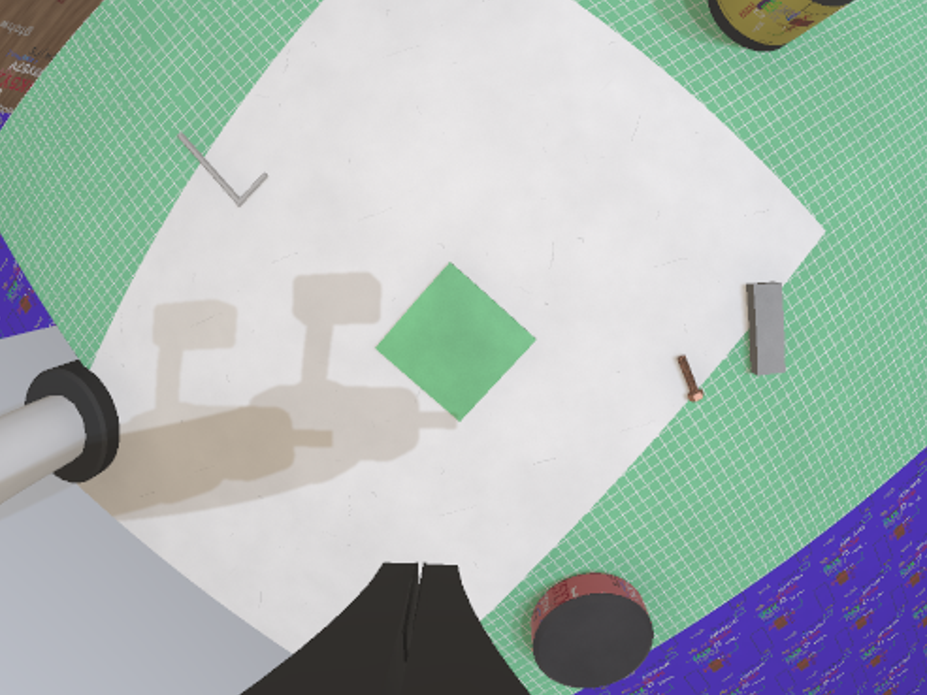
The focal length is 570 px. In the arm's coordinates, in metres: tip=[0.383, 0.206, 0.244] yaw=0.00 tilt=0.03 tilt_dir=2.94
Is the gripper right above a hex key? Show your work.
Hex key: at (217, 177)
Spot straight below the gripper: (470, 366)
Error right in the image ≈ -0.162 m
Error up in the image ≈ 0.121 m
Image right, in the arm's axes = (cos(yaw), sin(yaw)) = (cos(0.00), sin(0.00)) = (1.000, 0.000)
Image up, in the arm's axes = (-sin(yaw), cos(yaw)) = (0.000, 1.000)
Move = error right * image right + error up * image up = -0.162 * (1.000, 0.000) + 0.121 * (0.000, 1.000) = (-0.162, 0.121) m
Goal = tip + move = (0.383, 0.206) + (-0.162, 0.121) = (0.221, 0.327) m
Distance to move = sqrt((-0.162)^2 + 0.121^2) = 0.202 m
Lined up (within 0.02 m)? 0.202 >= 0.02, so no
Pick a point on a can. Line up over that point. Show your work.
Can: at (590, 631)
Spot straight below the gripper: (470, 366)
Error right in the image ≈ 0.085 m
Error up in the image ≈ -0.170 m
Image right, in the arm's axes = (cos(yaw), sin(yaw)) = (cos(0.00), sin(0.00)) = (1.000, 0.000)
Image up, in the arm's axes = (-sin(yaw), cos(yaw)) = (0.000, 1.000)
Move = error right * image right + error up * image up = 0.085 * (1.000, 0.000) + (-0.170) * (0.000, 1.000) = (0.085, -0.170) m
Goal = tip + move = (0.383, 0.206) + (0.085, -0.170) = (0.468, 0.036) m
Distance to move = sqrt(0.085^2 + (-0.170)^2) = 0.190 m
Lined up before the move (within 0.02 m)? 0.190 >= 0.02, so no
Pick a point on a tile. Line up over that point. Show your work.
Tile: at (455, 341)
Spot straight below the gripper: (470, 366)
Error right in the image ≈ -0.009 m
Error up in the image ≈ 0.015 m
Image right, in the arm's axes = (cos(yaw), sin(yaw)) = (cos(0.00), sin(0.00)) = (1.000, 0.000)
Image up, in the arm's axes = (-sin(yaw), cos(yaw)) = (0.000, 1.000)
Move = error right * image right + error up * image up = -0.009 * (1.000, 0.000) + 0.015 * (0.000, 1.000) = (-0.009, 0.015) m
Goal = tip + move = (0.383, 0.206) + (-0.009, 0.015) = (0.374, 0.221) m
Distance to move = sqrt((-0.009)^2 + 0.015^2) = 0.017 m
Lined up before the move (within 0.02 m)? 0.017 < 0.02, so yes
